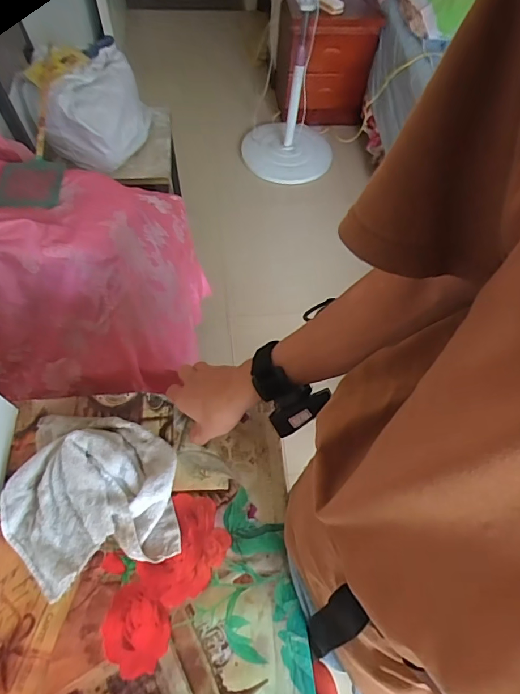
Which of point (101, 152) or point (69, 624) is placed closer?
point (69, 624)

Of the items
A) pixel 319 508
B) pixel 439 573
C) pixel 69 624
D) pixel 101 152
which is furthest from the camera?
pixel 101 152

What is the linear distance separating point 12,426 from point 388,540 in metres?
0.486

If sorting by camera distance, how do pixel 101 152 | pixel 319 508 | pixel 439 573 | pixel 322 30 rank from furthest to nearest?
pixel 322 30 → pixel 101 152 → pixel 319 508 → pixel 439 573

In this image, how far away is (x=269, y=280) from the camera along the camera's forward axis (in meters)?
1.677

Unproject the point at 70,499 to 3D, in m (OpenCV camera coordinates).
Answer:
(-0.218, 0.176, 0.502)

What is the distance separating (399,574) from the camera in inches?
10.57

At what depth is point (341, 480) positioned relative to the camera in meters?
0.340

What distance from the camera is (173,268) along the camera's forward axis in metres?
1.003

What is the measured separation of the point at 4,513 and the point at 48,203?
0.633 meters

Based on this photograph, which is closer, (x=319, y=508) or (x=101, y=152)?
(x=319, y=508)

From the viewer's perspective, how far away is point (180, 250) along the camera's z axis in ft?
3.519

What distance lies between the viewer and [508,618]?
0.209 metres

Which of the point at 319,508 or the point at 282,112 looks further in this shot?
the point at 282,112

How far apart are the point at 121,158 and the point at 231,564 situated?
3.907 feet

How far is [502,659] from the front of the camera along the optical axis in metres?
0.214

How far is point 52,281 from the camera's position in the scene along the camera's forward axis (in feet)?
2.685

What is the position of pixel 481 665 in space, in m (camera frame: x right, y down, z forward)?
(0.115, 0.164, 0.225)

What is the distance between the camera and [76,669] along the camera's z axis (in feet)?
1.444

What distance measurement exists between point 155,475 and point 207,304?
104.6 centimetres

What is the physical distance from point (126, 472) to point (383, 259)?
391 mm

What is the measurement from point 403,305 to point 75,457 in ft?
1.287

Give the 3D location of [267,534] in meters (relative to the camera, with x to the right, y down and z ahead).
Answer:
(0.009, 0.216, 0.503)
